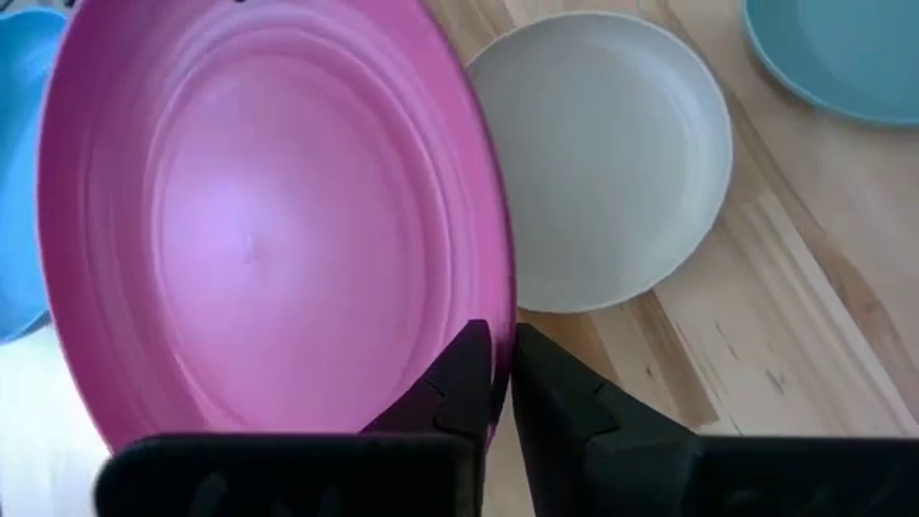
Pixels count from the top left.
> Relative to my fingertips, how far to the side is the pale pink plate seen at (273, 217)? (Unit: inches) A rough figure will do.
From here, 3 in to the left.
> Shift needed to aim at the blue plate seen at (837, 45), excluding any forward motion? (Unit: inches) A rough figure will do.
The offset is 8 in to the right and 3 in up.
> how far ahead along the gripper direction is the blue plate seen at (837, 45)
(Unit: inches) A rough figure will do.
8 in or so.
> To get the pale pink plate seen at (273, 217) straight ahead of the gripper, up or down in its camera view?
Should be up.
